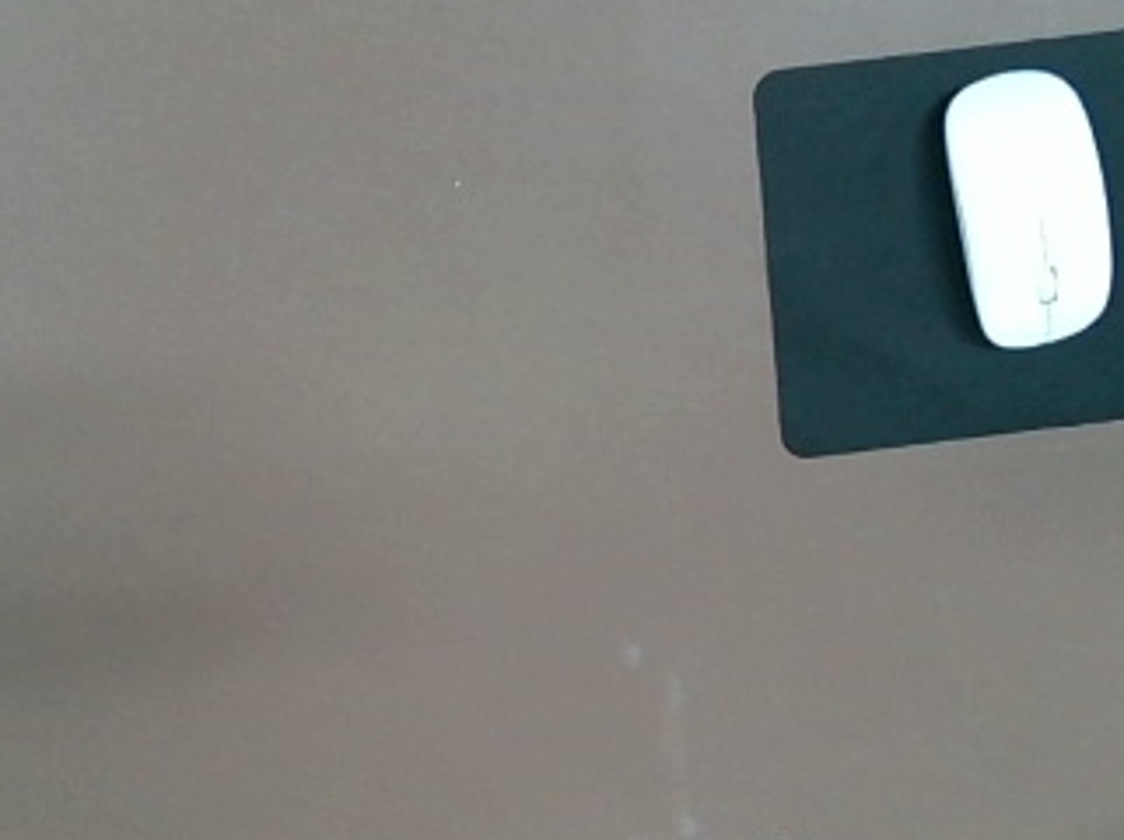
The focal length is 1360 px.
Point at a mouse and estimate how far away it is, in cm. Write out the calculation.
Location: (1020, 134)
Edge pixels: (1009, 71), (1054, 341)
Apparent size = √((1054 − 1009)² + (341 − 71)²) = 274 px
True size ≈ 11.1 cm
Depth = focal length × true size / apparent size = 1360 × 11.1 / 274 = 55.1 cm
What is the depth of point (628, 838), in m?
0.610
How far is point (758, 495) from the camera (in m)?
0.580
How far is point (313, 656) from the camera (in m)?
0.591
